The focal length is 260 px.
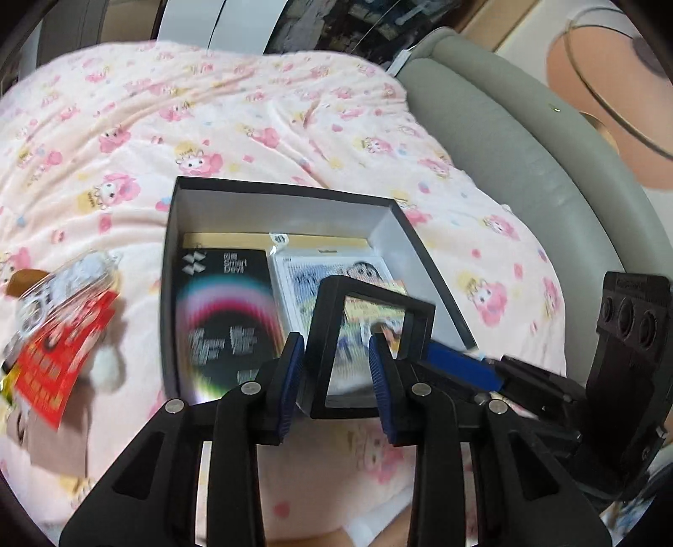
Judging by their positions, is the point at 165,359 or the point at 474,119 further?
the point at 474,119

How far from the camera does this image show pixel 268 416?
69 millimetres

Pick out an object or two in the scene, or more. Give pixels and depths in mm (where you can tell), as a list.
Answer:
- pink cartoon-print bedspread [210,118]: 419 mm
- black-framed clear display case [368,351]
- open black box [290,211]: 312 mm
- dark packet [227,320]: 224 mm
- grey padded headboard [505,139]: 625 mm

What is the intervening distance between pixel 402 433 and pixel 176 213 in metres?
0.263

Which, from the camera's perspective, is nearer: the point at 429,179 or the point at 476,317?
the point at 476,317

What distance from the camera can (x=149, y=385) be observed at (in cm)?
17.9

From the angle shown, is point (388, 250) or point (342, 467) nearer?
point (342, 467)

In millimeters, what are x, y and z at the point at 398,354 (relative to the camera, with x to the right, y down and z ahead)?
(35, 42, 134)

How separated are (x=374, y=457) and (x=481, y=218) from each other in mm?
481

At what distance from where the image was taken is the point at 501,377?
129 mm

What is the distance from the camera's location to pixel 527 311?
0.357 m

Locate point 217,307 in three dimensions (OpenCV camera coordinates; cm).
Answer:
(-11.0, 2.9, 22.6)

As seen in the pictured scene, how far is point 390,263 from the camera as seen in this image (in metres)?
0.374

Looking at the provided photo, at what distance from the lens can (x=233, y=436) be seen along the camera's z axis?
0.182 ft

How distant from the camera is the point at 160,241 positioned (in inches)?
10.38

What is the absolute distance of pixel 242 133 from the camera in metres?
0.431

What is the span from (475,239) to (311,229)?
30.6cm

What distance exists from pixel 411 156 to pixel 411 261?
364 millimetres
